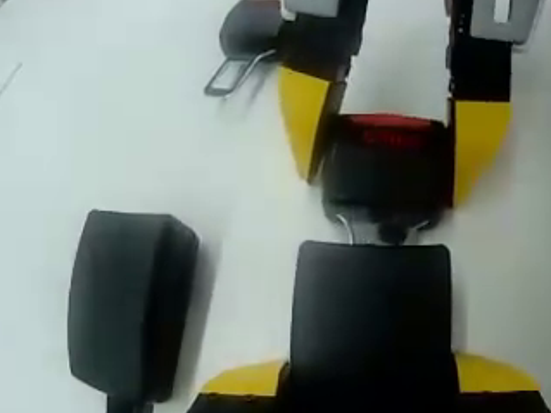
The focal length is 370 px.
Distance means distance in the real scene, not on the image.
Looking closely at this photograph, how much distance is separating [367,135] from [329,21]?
0.156 ft

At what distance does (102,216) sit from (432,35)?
22.1 centimetres

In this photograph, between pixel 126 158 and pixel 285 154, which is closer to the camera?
pixel 285 154

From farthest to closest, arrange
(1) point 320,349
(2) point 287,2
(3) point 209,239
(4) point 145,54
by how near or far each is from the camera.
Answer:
(4) point 145,54 > (3) point 209,239 > (2) point 287,2 > (1) point 320,349

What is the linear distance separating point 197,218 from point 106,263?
52 millimetres

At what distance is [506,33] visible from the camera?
98 millimetres

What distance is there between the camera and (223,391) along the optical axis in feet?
0.299

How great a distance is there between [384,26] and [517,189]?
14.4cm

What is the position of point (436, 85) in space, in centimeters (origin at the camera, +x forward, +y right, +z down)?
(18.3, 8.9, -6.9)

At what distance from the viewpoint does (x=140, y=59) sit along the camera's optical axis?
0.264 m

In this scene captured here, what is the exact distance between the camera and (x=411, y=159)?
0.433 ft

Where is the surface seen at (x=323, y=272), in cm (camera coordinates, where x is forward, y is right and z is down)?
(10.8, 1.4, 2.0)

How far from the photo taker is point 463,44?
10.6cm

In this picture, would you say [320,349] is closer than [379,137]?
Yes

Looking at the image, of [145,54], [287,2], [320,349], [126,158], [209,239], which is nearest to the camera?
[320,349]

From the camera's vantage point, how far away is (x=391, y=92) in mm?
188

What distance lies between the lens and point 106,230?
14.9cm

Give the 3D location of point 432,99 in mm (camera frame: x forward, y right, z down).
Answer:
(179, 84, -58)

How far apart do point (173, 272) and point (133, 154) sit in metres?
0.097

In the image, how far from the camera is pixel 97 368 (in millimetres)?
128

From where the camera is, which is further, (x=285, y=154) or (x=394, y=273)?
(x=285, y=154)

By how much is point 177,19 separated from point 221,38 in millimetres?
106

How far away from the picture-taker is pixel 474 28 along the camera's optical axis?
0.333ft
